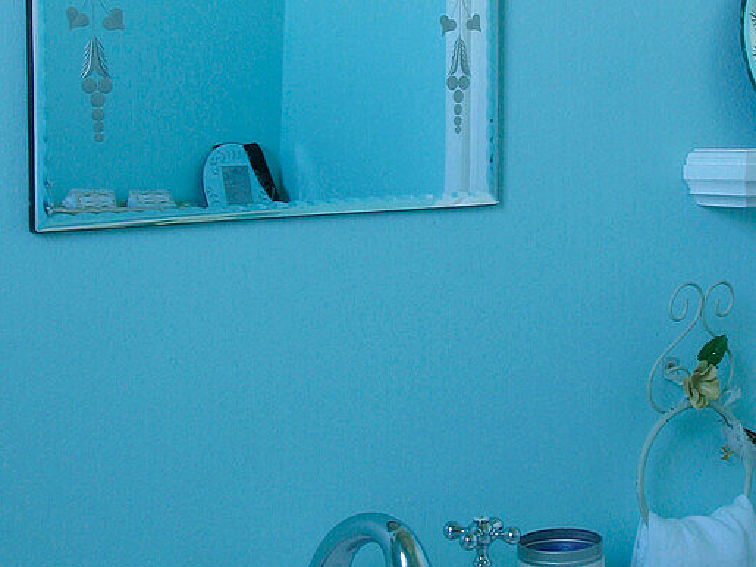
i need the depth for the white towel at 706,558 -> Roughly 173.9 cm
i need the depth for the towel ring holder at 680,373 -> Roughly 179.6 cm
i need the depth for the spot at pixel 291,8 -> Roughly 160.8 cm
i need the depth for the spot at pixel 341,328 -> Roughly 163.7 cm
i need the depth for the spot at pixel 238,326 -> Roughly 159.2 cm
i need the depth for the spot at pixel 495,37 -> Roughly 169.8 cm
